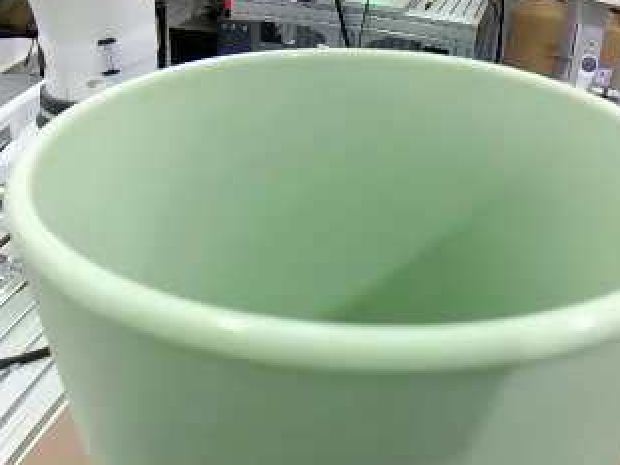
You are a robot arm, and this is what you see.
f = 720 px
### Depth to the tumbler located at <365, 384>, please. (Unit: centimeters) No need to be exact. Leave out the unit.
5

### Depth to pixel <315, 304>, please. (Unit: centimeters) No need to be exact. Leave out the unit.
13

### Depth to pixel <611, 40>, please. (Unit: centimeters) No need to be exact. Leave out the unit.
301

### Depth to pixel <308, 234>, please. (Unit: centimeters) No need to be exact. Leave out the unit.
12

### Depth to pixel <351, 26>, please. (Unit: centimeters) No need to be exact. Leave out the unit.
160

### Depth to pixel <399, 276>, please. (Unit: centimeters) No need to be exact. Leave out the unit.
13

